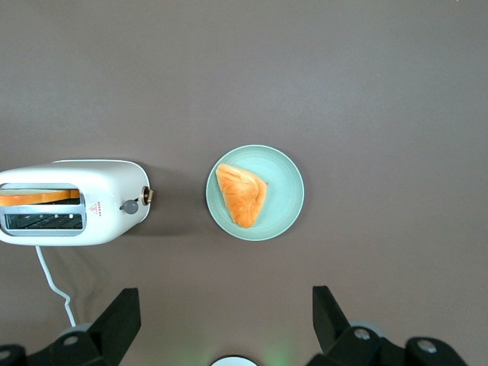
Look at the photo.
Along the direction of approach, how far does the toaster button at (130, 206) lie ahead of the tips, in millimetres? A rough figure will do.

329

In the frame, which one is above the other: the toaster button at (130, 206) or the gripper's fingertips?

the toaster button at (130, 206)

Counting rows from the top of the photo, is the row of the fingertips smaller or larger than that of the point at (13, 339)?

smaller

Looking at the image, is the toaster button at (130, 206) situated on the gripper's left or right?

left

